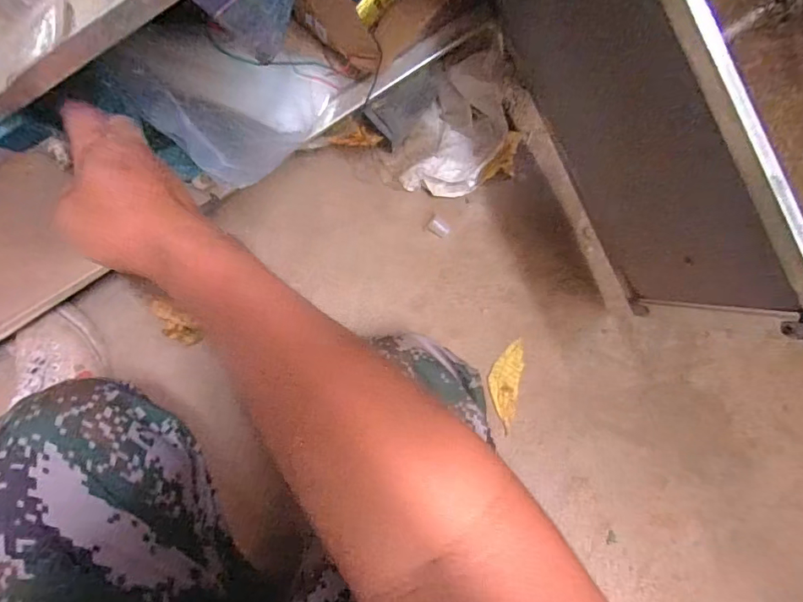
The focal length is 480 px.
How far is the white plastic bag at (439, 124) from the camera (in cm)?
59.0
